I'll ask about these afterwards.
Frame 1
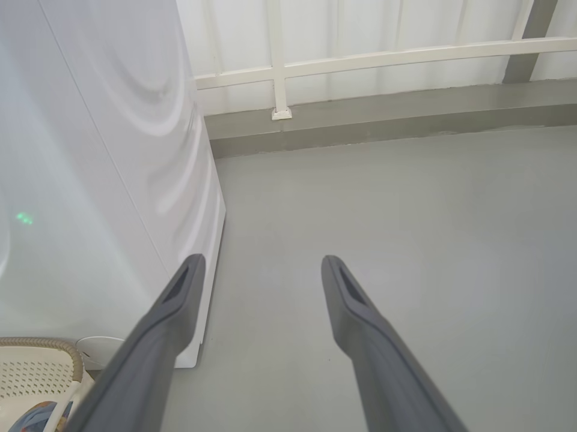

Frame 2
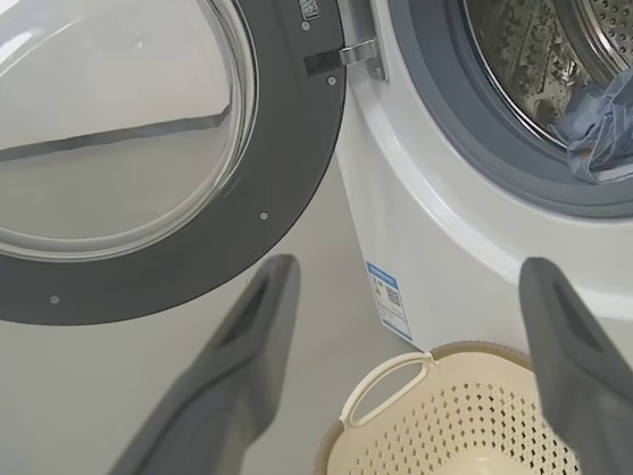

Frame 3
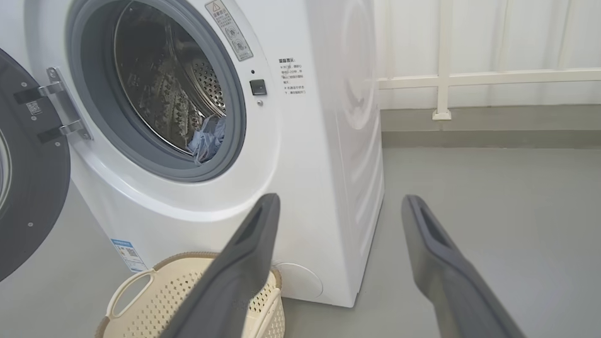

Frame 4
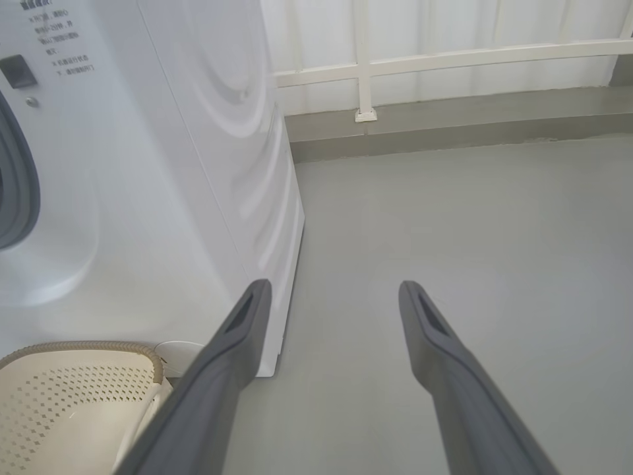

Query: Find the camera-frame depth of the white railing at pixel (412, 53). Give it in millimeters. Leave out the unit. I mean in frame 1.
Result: 1087
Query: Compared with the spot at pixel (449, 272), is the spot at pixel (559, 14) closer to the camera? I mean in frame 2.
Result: No
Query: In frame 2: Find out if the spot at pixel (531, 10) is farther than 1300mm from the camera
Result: No
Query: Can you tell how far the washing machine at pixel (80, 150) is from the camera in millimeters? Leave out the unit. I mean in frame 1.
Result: 234
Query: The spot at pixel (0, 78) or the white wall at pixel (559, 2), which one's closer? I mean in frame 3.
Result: spot at pixel (0, 78)
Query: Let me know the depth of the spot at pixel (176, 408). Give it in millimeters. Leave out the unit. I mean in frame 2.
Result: 78
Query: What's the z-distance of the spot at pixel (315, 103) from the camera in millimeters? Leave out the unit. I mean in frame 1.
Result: 1238
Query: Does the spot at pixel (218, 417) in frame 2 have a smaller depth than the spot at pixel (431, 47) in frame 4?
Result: Yes
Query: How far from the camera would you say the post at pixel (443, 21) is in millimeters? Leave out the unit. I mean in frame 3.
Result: 1095
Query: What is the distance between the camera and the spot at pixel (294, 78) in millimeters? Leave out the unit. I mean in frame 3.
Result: 412
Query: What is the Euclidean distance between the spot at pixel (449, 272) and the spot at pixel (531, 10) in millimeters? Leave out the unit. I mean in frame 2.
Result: 389
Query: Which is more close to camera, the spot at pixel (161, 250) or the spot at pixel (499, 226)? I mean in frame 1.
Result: spot at pixel (161, 250)
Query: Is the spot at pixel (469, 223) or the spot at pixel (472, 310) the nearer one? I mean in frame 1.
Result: spot at pixel (472, 310)
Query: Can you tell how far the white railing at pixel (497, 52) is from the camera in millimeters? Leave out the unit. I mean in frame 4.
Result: 1026
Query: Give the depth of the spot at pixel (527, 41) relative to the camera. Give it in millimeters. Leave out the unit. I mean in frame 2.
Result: 699
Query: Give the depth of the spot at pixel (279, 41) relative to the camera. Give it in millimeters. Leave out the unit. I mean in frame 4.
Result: 1074
